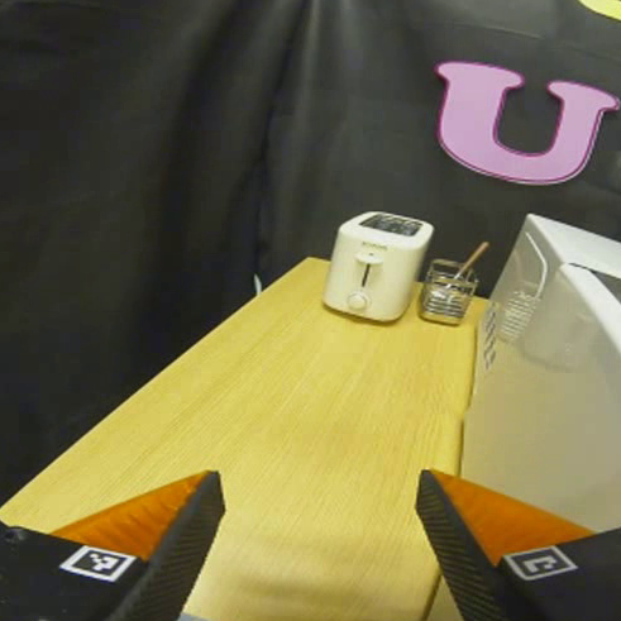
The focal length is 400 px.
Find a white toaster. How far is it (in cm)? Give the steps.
Position in the image: (381, 242)
Opposite edges: (333, 253), (418, 275)
Span in the image = sqrt((418 - 333)^2 + (275 - 253)^2) = 88 px
Real span: about 12.2 cm
Depth = focal length * real span / span in the image = 400 * 12.2 / 88 = 55.5 cm
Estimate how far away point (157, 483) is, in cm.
29.4
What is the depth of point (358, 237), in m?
0.52
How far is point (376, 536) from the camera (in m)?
0.28
